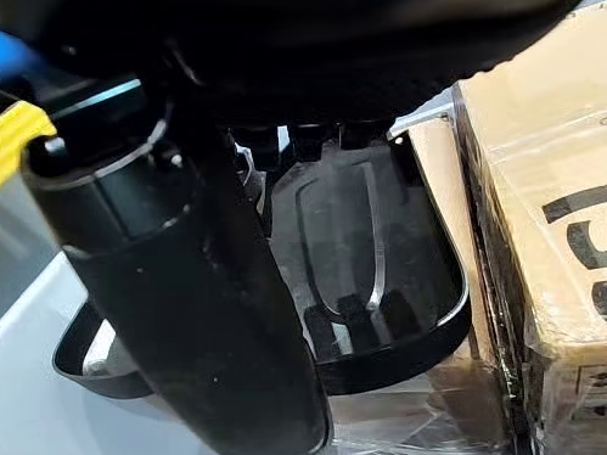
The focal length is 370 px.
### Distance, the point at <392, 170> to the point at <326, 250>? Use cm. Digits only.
9.4

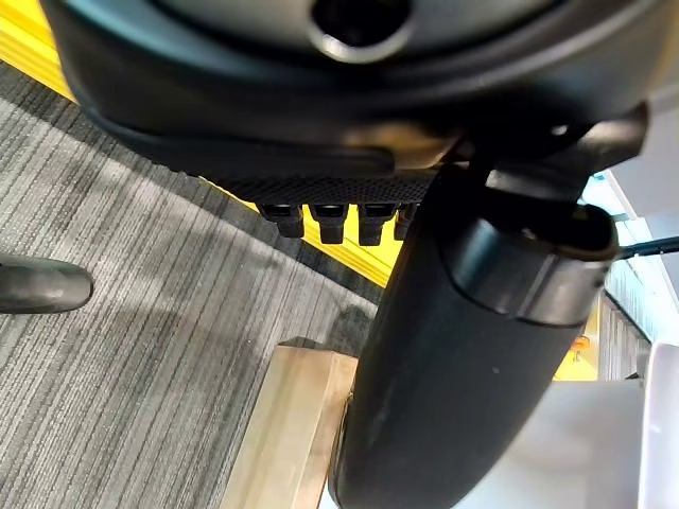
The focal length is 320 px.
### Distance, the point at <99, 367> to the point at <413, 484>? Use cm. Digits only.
46.9

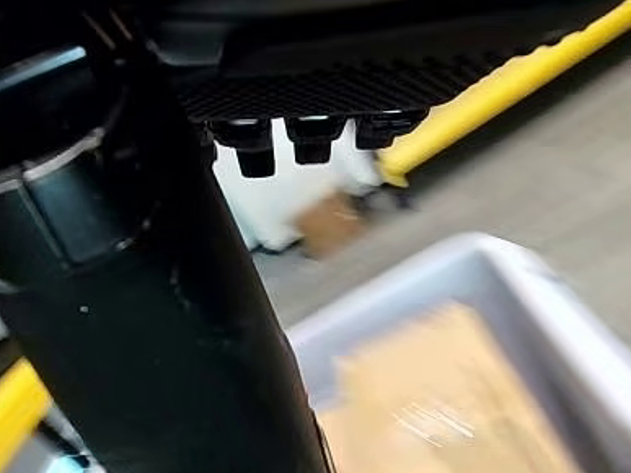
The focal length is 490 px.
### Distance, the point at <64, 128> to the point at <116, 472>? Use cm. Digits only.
4.7

